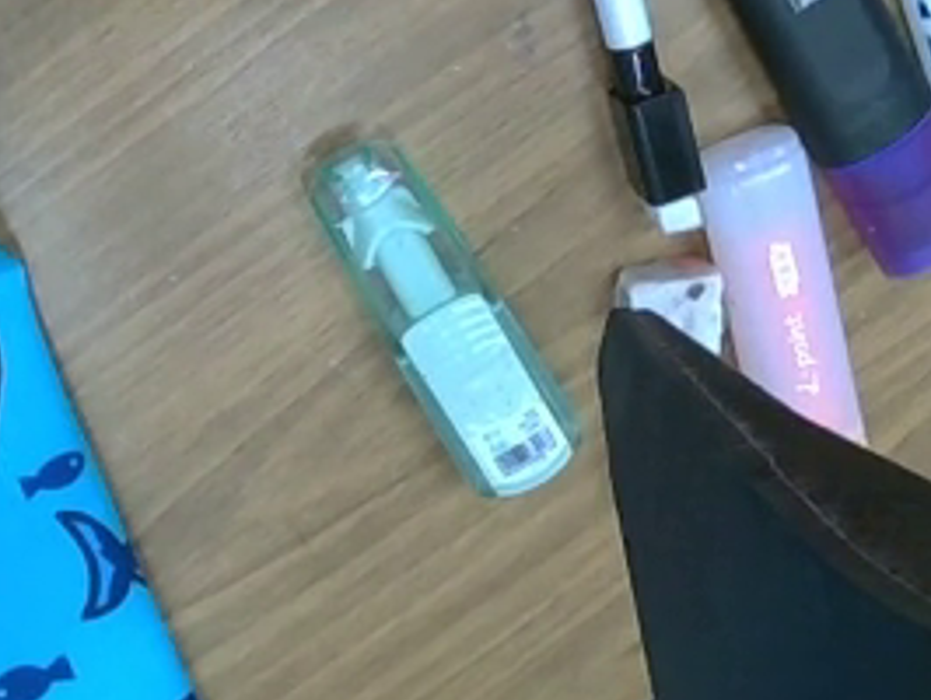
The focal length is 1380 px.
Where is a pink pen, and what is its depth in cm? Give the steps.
Pixel: (757, 201)
Edge pixels: (728, 302), (831, 281)
Size in the image = √((831 - 728)² + (302 - 281)²) = 105 px
Actual size ≈ 2.2 cm
Distance from the camera = focal length · actual size / size in the image = 1380 · 2.2 / 105 = 28.9 cm
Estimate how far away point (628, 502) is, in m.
0.14
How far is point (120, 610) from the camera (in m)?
0.28
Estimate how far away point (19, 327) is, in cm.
26.5
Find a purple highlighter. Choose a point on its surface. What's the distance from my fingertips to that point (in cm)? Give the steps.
Where the fingertips would meet: pixel (293, 336), depth ≈ 14.9 cm
Purple highlighter: pixel (869, 120), depth ≈ 27.3 cm
Forward = object depth - fingertip depth = 27.3 - 14.9 = 12.4 cm
Right of the fingertips ≈ 11.0 cm
Down from the fingertips ≈ -2.7 cm
Total distance = √(forward² + right² + down²) = √(12.4² + 11.0² + (-2.7)²) = 16.8 cm
